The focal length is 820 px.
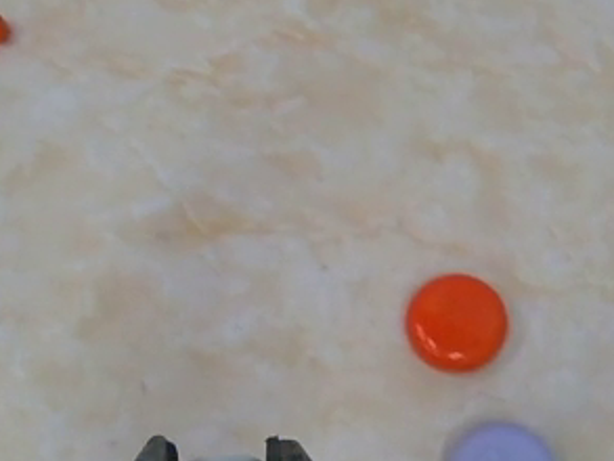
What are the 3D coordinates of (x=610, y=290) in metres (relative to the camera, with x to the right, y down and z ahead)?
(0.153, 0.031, 0.424)

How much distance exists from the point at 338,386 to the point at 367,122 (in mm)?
149

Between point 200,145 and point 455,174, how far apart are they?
13.8 centimetres

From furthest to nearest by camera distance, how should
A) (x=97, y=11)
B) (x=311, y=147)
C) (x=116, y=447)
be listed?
1. (x=97, y=11)
2. (x=311, y=147)
3. (x=116, y=447)

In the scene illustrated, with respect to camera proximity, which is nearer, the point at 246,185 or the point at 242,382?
the point at 242,382

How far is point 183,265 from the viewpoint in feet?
1.40

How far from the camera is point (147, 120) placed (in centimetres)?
46.3

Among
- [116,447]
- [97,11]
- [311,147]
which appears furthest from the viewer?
[97,11]

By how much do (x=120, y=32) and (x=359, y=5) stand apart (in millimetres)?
138

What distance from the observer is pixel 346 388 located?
400mm

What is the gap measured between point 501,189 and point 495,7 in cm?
11.6

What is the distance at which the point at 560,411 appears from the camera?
397 mm

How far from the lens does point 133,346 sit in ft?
1.34

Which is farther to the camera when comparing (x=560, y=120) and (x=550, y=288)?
(x=560, y=120)

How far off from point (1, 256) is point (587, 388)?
0.31 meters

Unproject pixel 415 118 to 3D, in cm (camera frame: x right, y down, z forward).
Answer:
(5.9, -6.0, 46.4)

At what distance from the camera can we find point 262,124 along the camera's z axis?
0.46 m

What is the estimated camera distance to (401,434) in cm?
39.1

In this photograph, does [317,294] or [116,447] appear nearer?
[116,447]

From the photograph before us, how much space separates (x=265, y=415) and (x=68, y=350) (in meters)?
0.11

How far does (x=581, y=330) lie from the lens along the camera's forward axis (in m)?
0.41

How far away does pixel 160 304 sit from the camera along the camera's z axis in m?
0.42

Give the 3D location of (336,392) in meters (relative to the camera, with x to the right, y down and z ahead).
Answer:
(0.014, 0.080, 0.400)
